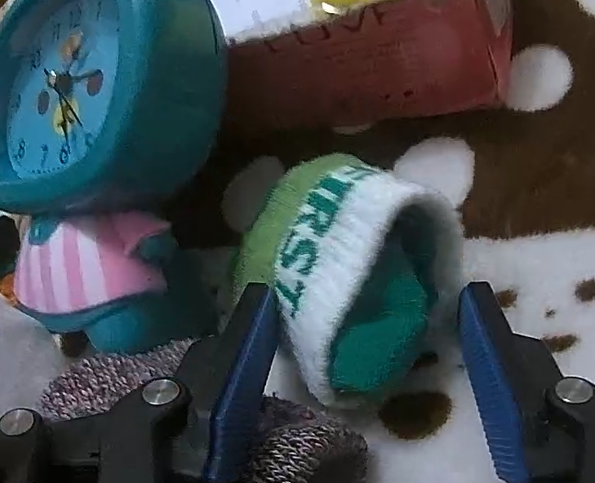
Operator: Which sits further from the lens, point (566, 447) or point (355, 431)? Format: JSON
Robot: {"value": "point (355, 431)"}
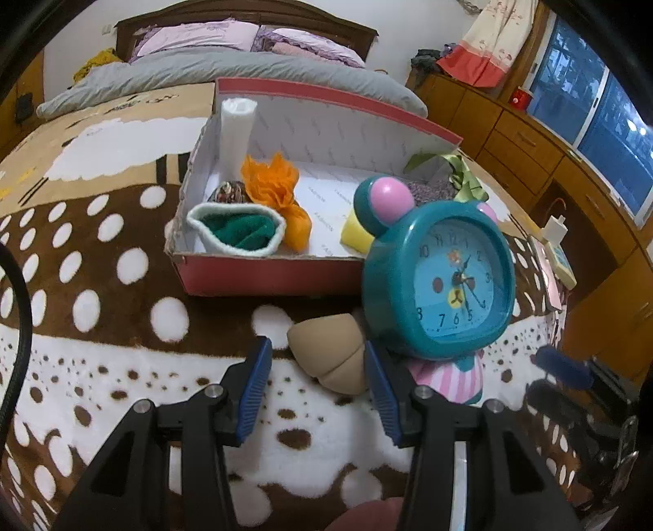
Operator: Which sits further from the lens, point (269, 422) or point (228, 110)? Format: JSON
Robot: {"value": "point (228, 110)"}
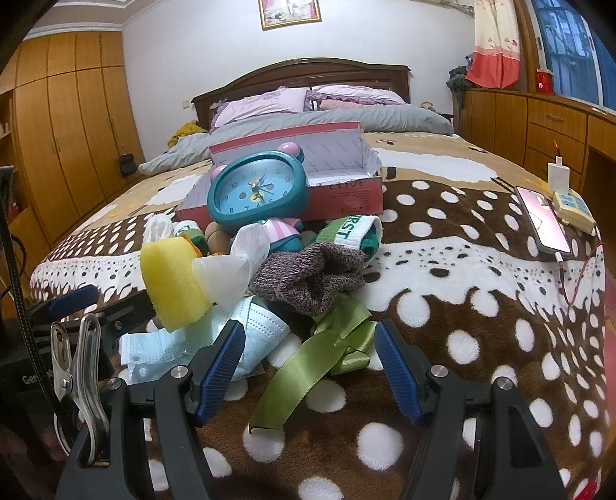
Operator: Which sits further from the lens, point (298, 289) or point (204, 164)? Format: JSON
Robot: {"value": "point (204, 164)"}
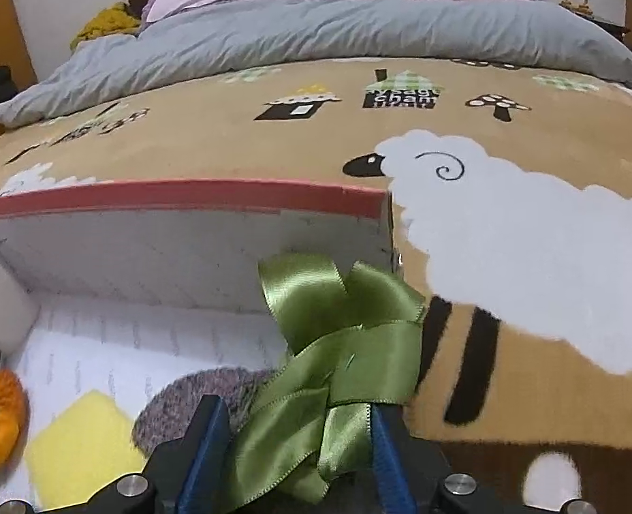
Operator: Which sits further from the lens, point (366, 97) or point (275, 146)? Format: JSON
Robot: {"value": "point (366, 97)"}
